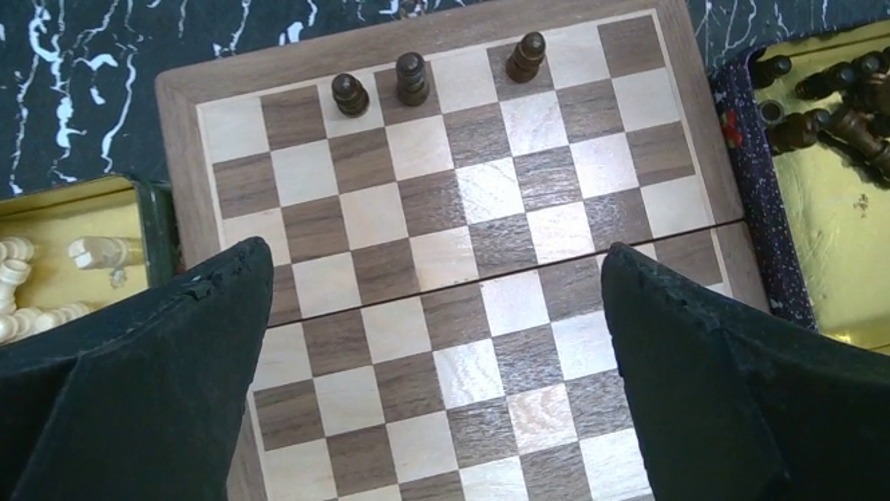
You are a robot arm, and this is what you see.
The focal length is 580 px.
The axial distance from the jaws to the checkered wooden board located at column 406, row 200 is 10.3cm.
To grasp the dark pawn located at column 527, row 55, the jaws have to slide right.
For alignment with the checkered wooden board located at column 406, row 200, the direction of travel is left.
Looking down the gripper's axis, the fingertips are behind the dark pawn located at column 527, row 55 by 14.1cm.
